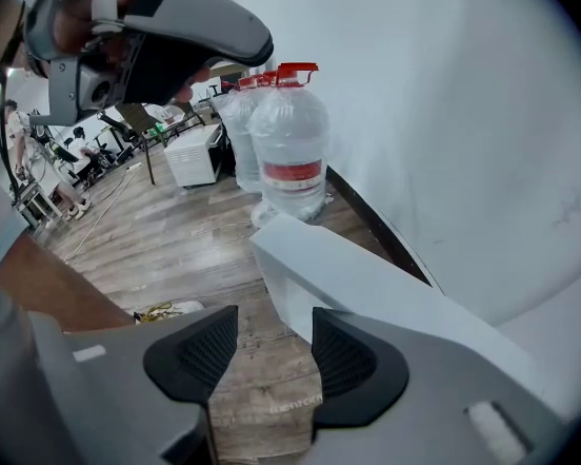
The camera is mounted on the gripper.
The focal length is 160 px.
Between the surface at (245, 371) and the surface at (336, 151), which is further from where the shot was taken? the surface at (336, 151)
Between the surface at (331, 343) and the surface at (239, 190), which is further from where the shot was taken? the surface at (239, 190)
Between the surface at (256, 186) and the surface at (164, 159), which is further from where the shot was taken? the surface at (164, 159)
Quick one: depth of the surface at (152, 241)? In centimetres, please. approx. 60.5cm
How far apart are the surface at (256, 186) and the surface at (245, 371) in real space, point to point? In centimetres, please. approx. 72.4cm
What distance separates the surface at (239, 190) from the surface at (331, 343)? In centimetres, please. approx. 83.4cm
